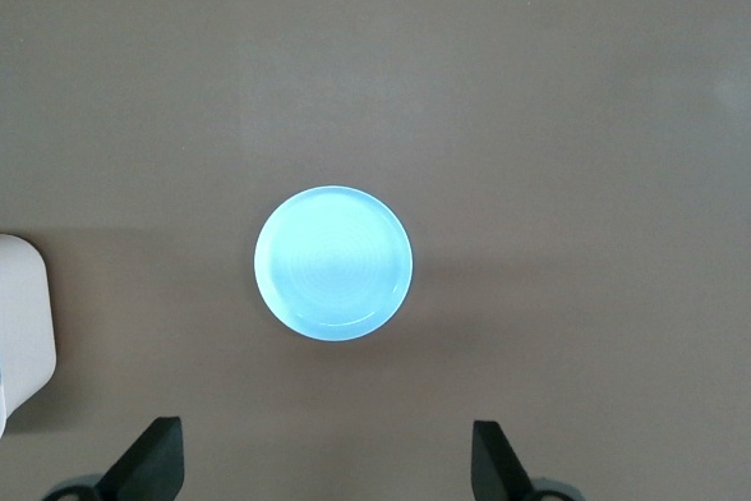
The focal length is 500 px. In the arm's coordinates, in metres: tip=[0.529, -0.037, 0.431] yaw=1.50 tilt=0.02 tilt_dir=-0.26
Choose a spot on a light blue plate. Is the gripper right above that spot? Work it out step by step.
Light blue plate: at (333, 256)
Where the gripper would land: (353, 254)
Gap right in the picture ≈ -0.023 m
Gap up in the picture ≈ -0.002 m
Picture right, in the arm's axes = (cos(yaw), sin(yaw)) = (cos(1.50), sin(1.50)) = (0.071, 0.997)
Picture up, in the arm's axes = (-sin(yaw), cos(yaw)) = (-0.997, 0.071)
Move = gap right × picture right + gap up × picture up = -0.023 × (0.071, 0.997) + (-0.002) × (-0.997, 0.071) = (0.000, -0.023) m
Goal = tip + move = (0.529, -0.037) + (0.000, -0.023) = (0.529, -0.060) m
Length of the move = √(0.000² + (-0.023)²) = 0.023 m
Lined up (within 0.02 m)? 0.023 ≥ 0.02, so no
